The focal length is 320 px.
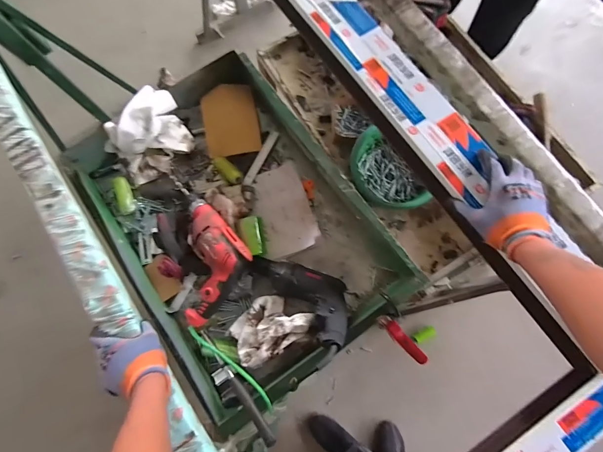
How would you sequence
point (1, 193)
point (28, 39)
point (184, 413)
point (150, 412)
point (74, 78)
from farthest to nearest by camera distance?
1. point (1, 193)
2. point (74, 78)
3. point (28, 39)
4. point (184, 413)
5. point (150, 412)

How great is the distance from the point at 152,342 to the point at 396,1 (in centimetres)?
85.6

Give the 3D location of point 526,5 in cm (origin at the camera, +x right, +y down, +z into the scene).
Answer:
(73.3, -71.9, 107.3)

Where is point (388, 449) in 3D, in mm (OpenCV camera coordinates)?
(325, 835, 1178)

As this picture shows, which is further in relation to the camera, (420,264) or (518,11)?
(518,11)

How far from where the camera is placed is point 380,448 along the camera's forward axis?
118.8 cm

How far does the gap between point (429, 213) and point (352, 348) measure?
0.719 meters

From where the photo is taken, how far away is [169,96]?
72.3cm

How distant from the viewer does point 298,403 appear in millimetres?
1254

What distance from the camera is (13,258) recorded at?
1550 mm

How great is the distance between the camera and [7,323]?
4.817 ft

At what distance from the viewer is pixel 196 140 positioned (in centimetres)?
76.9

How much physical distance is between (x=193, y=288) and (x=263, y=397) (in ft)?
0.920

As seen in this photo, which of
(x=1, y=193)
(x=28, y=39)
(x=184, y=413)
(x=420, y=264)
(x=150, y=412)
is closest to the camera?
(x=150, y=412)

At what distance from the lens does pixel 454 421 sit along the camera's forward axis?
120.8 cm

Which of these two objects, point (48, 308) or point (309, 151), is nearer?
point (309, 151)

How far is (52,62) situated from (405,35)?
1.274 meters

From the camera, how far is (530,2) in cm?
106.2

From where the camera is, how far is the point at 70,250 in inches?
22.36

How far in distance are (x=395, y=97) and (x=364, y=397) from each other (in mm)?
1157

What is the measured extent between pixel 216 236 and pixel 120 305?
213 mm

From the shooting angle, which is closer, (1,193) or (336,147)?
(336,147)

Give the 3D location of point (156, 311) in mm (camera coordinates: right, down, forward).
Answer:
(-291, 171, 623)
